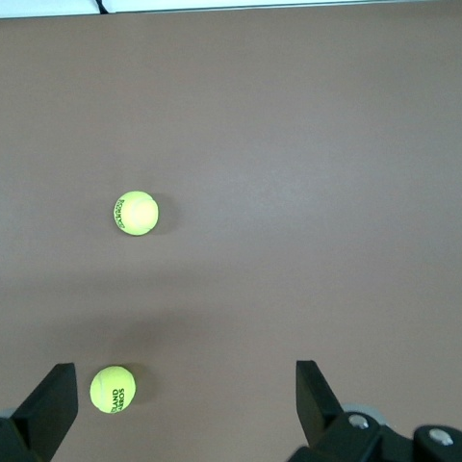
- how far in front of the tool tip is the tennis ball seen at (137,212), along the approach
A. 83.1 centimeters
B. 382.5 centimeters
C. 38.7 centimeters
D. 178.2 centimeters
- C
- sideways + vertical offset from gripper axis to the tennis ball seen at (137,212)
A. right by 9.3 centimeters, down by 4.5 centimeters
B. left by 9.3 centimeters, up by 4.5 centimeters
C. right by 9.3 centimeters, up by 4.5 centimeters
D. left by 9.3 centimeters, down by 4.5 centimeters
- B
